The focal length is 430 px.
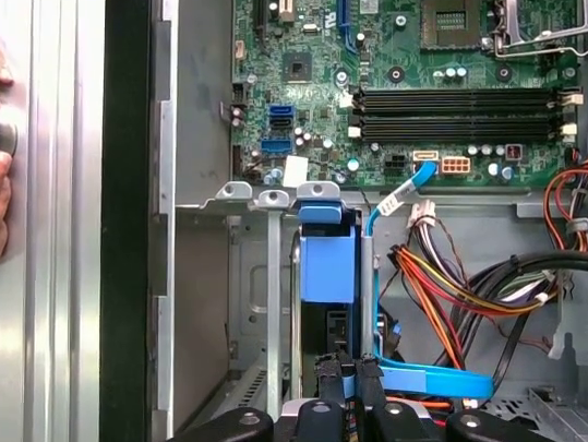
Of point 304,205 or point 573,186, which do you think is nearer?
point 304,205

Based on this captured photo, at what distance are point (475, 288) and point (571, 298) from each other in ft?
0.182

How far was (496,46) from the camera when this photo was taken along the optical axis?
295mm

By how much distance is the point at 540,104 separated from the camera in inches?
11.38

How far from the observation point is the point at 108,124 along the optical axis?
16.9 cm

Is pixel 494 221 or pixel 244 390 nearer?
pixel 244 390

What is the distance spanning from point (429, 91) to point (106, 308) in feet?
0.820

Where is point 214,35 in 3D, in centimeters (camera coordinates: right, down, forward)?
(-5.4, -12.6, 29.3)

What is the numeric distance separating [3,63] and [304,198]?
339 mm

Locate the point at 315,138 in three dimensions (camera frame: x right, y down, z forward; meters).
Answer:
(0.016, -0.061, 0.317)

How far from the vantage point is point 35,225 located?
14.49 inches

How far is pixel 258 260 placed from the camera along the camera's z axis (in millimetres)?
338

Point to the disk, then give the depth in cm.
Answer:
(327, 265), 17.4 cm

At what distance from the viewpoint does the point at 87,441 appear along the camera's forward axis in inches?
14.22

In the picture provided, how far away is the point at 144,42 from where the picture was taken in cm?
16.8

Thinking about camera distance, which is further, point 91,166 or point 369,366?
point 91,166

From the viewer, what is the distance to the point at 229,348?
1.078ft

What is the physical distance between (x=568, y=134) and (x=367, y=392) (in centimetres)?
25.7
